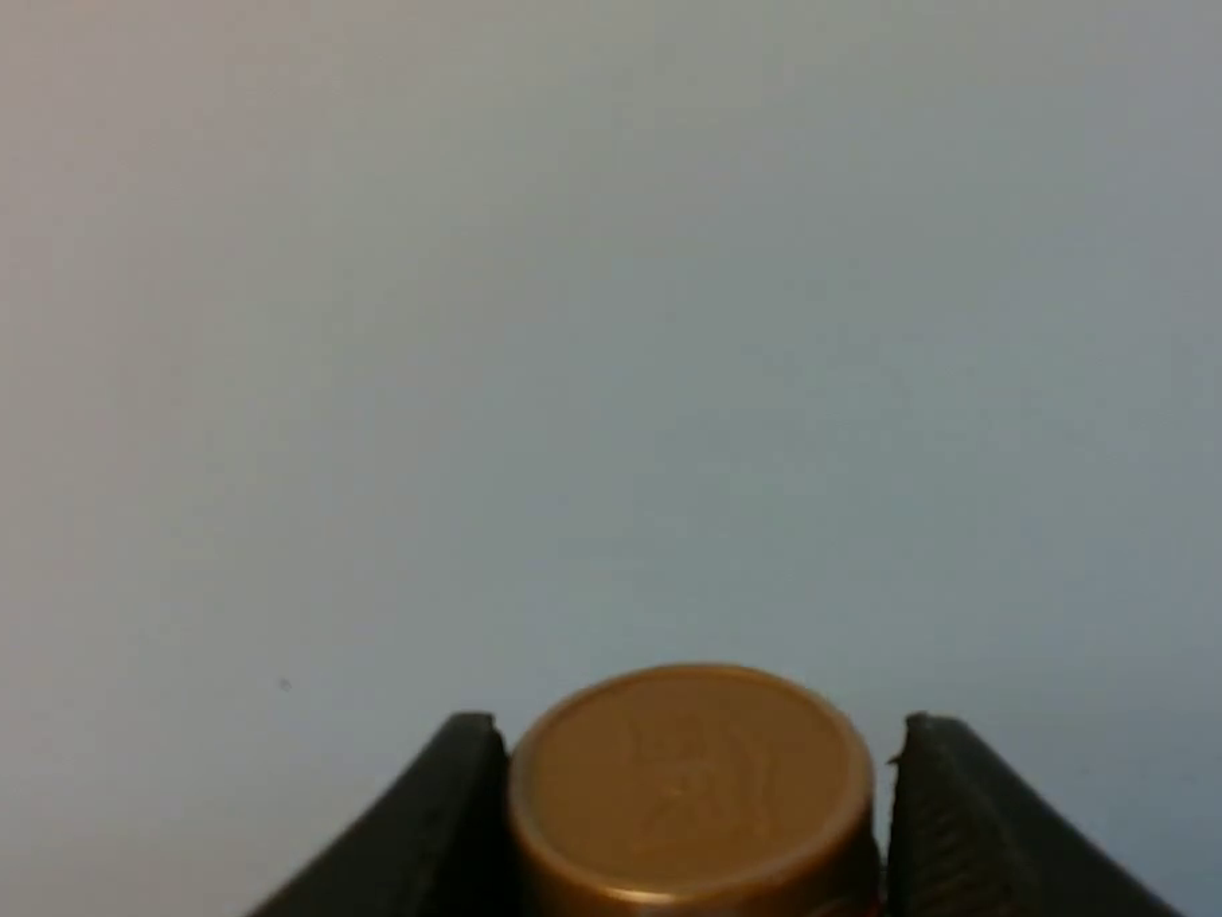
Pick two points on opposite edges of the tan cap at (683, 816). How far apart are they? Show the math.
True size ≈ 2.8 cm
Endpoints: (510, 816), (870, 816)
Size in pixels = 870 - 510 = 360 px
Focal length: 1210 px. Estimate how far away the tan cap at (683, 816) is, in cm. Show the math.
Depth = focal length * true size / size in pixels = 1210 * 2.8 / 360 = 9.4 cm
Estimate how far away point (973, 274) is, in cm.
28.7
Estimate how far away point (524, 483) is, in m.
0.278
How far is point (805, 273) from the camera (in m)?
0.273
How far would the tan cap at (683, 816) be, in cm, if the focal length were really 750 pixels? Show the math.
Depth = focal length * true size / size in pixels = 750 * 2.8 / 360 = 5.8 cm
